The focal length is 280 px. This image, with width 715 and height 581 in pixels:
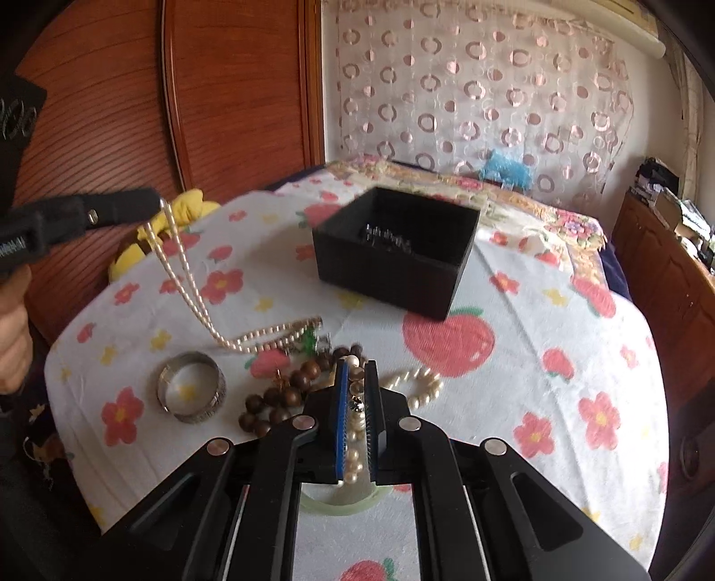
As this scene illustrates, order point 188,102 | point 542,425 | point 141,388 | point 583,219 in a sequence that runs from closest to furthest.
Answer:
point 542,425
point 141,388
point 188,102
point 583,219

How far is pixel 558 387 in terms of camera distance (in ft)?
0.558

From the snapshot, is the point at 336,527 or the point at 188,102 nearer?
the point at 336,527

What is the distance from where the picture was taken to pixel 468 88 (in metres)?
1.356

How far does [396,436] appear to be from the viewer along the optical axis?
0.251ft

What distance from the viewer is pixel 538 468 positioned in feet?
0.420

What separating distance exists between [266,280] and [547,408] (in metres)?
0.280

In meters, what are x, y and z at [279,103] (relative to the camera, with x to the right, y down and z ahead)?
(-0.337, -0.875, 0.957)

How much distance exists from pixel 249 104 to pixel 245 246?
2.996 ft

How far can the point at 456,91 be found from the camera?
1.411 metres

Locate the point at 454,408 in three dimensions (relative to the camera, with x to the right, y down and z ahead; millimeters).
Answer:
(67, 73, 170)

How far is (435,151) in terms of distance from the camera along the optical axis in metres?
1.791

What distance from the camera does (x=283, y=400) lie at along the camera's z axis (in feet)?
0.511

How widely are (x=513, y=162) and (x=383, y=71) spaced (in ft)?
3.845

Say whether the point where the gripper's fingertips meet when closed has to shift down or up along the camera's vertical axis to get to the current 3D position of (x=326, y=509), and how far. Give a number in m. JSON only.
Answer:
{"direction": "down", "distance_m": 0.080}

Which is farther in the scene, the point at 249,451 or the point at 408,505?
the point at 408,505

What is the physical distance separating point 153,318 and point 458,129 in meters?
2.080

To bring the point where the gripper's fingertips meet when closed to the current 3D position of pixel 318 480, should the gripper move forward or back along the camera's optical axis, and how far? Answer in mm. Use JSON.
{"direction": "back", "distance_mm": 64}

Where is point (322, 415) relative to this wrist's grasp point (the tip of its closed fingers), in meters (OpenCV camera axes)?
(-0.012, 0.001, -0.044)

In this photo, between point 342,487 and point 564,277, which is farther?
point 564,277

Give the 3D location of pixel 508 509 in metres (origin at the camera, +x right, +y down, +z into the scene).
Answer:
(0.035, 0.047, 0.042)

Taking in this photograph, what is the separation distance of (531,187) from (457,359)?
200.2 cm

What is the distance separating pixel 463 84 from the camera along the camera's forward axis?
1350 mm

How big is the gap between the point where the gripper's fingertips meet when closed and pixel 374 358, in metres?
0.074

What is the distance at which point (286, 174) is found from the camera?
119.6 centimetres

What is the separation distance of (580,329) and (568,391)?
8.5 centimetres

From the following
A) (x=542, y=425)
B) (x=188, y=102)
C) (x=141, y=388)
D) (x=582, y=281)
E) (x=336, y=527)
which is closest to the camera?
(x=336, y=527)
